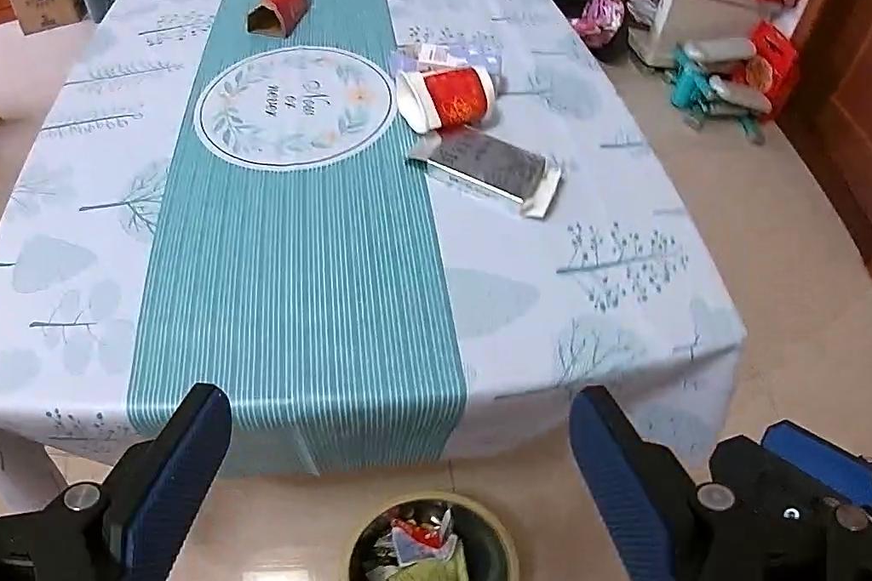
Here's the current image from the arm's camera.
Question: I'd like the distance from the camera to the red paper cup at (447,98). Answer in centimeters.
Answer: The red paper cup at (447,98) sits about 46.0cm away.

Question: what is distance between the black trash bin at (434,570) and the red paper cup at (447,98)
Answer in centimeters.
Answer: I get 69.0cm.

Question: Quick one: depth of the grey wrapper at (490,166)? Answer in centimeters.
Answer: 43.7cm or so.

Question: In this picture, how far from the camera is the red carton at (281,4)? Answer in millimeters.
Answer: Maybe 568mm.

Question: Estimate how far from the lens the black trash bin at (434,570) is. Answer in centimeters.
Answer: I'd estimate 71.0cm.

